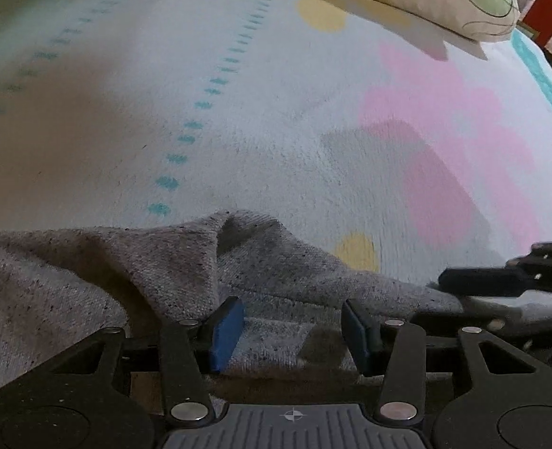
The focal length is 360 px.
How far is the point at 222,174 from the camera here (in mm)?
201

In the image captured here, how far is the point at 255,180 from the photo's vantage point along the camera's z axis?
205 mm

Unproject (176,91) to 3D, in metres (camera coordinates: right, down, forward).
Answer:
(-0.070, -0.093, 0.233)

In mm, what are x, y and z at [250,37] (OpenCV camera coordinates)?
(-25, -173, 302)

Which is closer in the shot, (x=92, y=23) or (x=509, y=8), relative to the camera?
(x=92, y=23)

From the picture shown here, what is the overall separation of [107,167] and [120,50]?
13.0 centimetres

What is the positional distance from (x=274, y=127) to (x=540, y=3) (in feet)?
3.695

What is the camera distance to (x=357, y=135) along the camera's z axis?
25.6 centimetres

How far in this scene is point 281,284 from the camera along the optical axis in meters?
0.150

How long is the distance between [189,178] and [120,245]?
0.235ft

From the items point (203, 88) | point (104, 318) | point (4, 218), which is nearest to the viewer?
point (104, 318)

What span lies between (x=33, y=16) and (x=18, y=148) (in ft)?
0.679

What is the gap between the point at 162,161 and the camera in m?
0.196

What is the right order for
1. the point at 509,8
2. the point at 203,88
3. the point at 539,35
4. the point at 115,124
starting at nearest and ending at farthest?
the point at 115,124
the point at 203,88
the point at 509,8
the point at 539,35

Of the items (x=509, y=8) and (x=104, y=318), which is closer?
(x=104, y=318)

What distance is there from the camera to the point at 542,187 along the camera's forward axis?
304 mm

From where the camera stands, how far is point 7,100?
19.3cm

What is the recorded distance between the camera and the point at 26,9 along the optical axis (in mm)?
264

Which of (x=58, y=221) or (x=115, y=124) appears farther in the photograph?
(x=115, y=124)

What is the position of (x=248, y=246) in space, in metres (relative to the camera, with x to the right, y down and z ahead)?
(-0.011, 0.009, 0.150)

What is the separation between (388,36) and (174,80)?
0.956 feet

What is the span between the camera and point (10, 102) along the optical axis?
0.193 m

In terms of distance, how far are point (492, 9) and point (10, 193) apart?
2.115 feet
